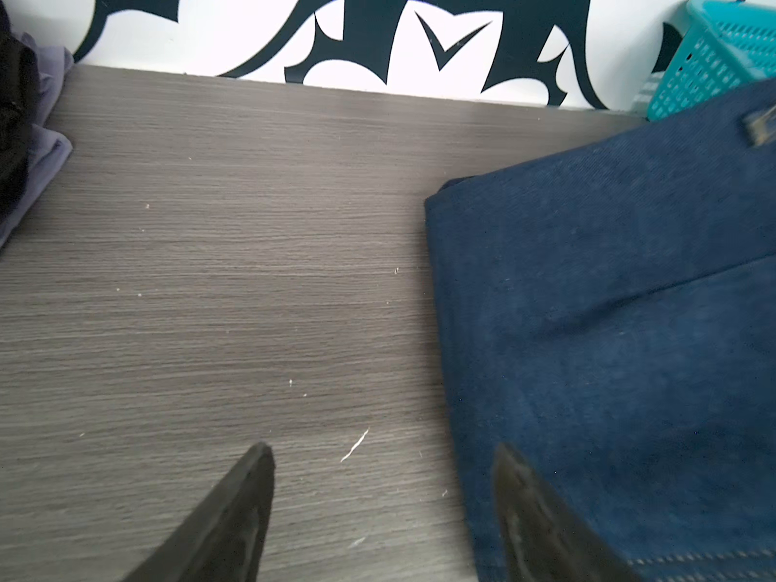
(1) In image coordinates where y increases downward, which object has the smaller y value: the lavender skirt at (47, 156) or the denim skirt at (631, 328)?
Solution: the lavender skirt
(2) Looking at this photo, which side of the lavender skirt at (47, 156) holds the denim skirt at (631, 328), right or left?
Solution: right
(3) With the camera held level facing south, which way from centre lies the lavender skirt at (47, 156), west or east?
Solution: east
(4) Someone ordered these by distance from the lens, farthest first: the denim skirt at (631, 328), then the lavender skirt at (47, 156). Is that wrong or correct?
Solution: wrong
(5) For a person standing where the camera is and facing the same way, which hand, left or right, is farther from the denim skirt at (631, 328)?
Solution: left
